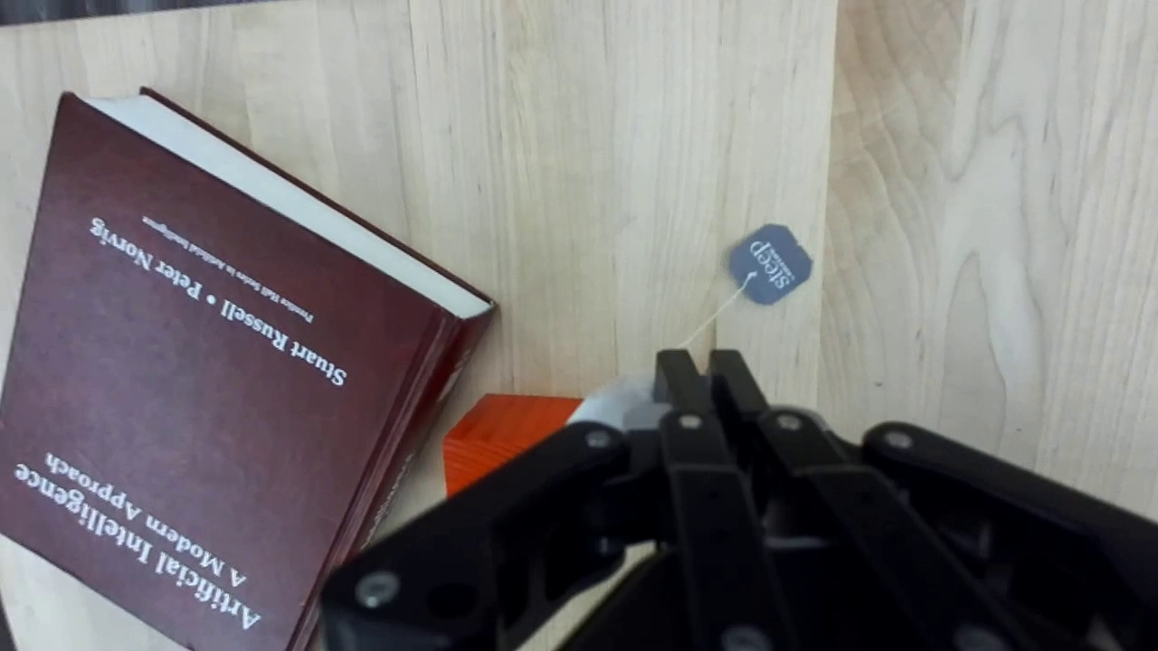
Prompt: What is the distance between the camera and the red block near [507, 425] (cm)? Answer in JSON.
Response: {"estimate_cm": 27.8}

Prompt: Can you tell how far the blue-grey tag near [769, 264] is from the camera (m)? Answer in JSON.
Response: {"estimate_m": 0.270}

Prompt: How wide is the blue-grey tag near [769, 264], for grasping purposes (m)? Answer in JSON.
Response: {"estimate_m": 0.029}

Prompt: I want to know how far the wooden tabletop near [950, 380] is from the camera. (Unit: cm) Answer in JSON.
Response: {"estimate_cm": 26.7}

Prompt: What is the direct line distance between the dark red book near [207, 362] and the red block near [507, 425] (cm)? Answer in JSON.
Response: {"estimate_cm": 14.0}

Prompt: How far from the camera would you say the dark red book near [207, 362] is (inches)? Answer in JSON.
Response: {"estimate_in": 11.7}

